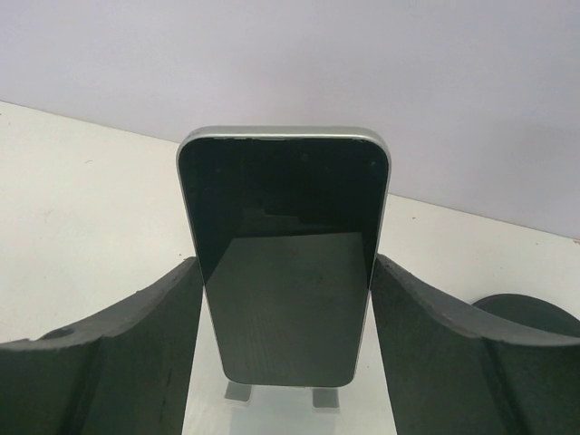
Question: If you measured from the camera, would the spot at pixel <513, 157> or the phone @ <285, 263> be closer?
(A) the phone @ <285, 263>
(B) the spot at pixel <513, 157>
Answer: A

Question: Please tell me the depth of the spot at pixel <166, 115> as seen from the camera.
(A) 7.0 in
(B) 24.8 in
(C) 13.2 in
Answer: C

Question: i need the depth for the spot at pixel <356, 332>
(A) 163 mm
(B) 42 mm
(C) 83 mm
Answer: A

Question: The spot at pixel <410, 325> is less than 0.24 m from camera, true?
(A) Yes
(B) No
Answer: A

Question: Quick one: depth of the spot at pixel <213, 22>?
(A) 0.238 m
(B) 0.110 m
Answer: A

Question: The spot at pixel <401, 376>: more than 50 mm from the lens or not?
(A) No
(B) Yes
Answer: B

